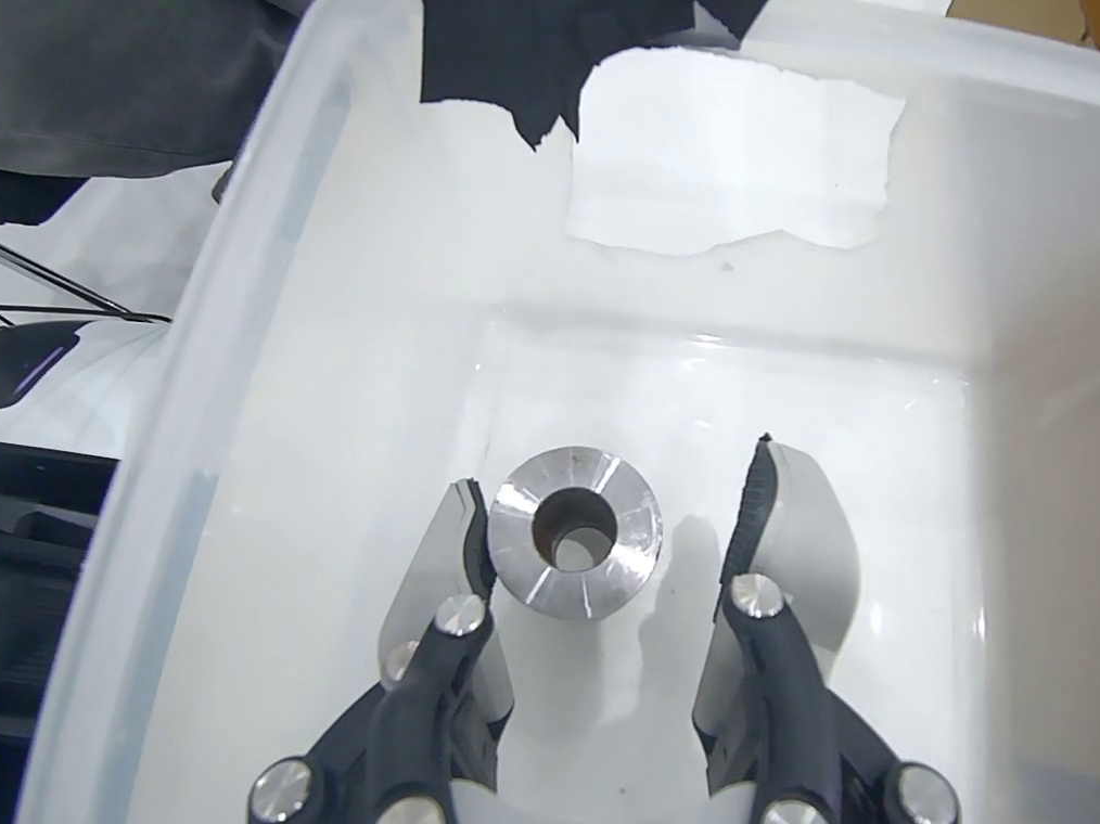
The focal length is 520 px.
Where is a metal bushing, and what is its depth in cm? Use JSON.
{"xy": [608, 537], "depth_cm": 12.0}
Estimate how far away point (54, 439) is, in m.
0.41
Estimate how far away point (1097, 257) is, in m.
0.12
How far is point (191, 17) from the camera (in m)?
0.30
